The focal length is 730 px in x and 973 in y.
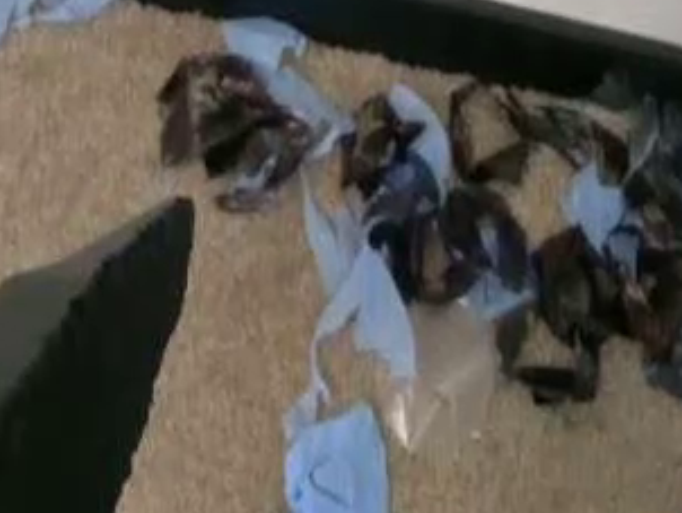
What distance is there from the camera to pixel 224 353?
1.301ft

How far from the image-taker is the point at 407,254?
1.354 ft

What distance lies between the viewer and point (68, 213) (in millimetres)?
412

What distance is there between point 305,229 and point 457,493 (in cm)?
14.0

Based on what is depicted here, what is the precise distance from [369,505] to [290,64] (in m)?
0.208

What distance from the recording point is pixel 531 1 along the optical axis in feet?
1.475

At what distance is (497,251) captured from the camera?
0.434 m

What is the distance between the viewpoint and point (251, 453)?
37.8 centimetres

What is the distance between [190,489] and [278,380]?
60 millimetres

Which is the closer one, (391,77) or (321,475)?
(321,475)

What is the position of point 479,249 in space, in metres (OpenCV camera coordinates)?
(0.084, -0.003, 0.430)

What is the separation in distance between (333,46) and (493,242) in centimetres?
14.2

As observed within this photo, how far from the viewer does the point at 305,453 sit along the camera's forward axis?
1.237 ft

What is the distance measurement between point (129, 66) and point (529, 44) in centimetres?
24.9

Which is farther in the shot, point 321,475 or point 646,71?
point 646,71

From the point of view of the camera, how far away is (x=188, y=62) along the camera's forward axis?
1.499 ft

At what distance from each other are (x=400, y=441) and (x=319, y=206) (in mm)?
114

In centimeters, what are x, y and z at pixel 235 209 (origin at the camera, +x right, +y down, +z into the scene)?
(-5.8, -2.1, 42.7)

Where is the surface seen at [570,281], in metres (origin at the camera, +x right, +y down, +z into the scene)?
(0.141, 0.011, 0.436)

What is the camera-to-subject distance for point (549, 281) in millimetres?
436
